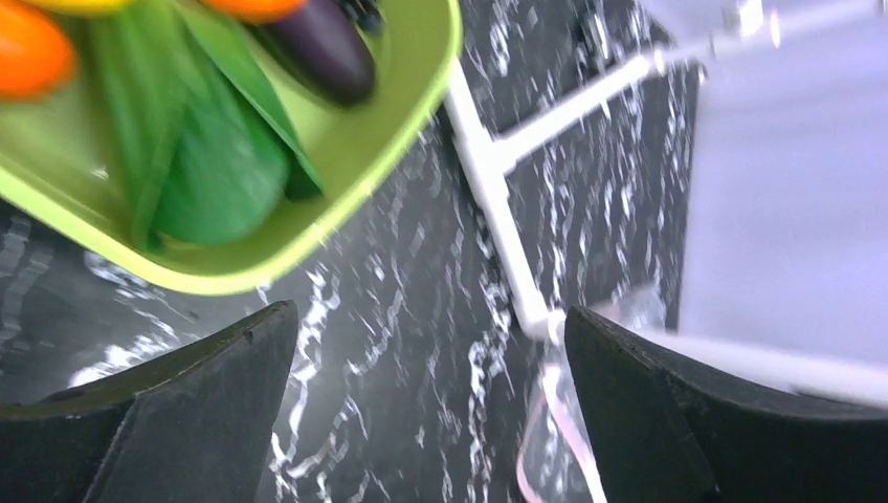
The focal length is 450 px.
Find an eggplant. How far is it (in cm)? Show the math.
Pixel: (315, 39)
Endpoints: (301, 70), (358, 33)
Size in pixels = √((358 - 301)² + (70 - 33)²) = 68 px
Real size ≈ 4.6 cm
Distance = focal length · real size / size in pixels = 450 · 4.6 / 68 = 30.4 cm
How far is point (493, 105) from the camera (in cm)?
46.4
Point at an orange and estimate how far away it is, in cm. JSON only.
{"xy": [38, 63], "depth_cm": 20.0}
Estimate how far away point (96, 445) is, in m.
0.061
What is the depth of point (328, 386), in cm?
35.6
